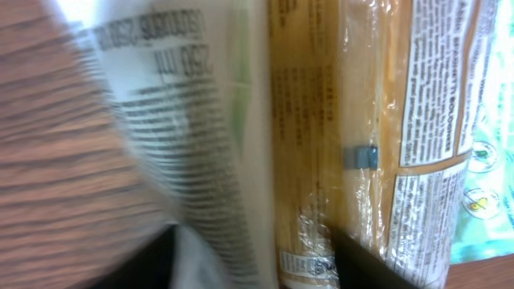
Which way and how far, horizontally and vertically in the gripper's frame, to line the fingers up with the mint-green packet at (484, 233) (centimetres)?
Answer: 12.9 cm to the right, 3.5 cm down.
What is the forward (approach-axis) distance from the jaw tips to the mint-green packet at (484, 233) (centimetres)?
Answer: 4.0 cm.
